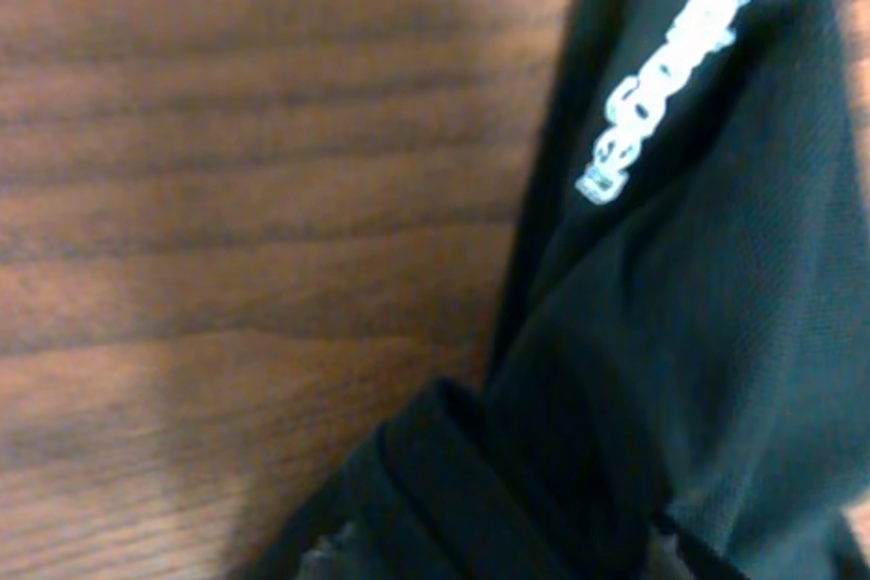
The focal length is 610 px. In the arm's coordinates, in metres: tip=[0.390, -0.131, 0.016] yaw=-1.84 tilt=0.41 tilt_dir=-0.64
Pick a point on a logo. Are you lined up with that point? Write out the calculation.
Logo: at (699, 36)
Where the gripper would land: (489, 537)
Offset right in the image ≈ 0.037 m
Offset up in the image ≈ 0.086 m
Image right, in the arm's axes = (cos(yaw), sin(yaw)) = (cos(-1.84), sin(-1.84)) = (-0.266, -0.964)
Image up, in the arm's axes = (-sin(yaw), cos(yaw)) = (0.964, -0.266)
Move = offset right · image right + offset up · image up = 0.037 · (-0.266, -0.964) + 0.086 · (0.964, -0.266) = (0.073, -0.059) m
Goal = tip + move = (0.390, -0.131) + (0.073, -0.059) = (0.463, -0.190) m
Length of the move = √(0.073² + (-0.059)²) = 0.094 m
Lined up (within 0.02 m)? 0.094 ≥ 0.02, so no
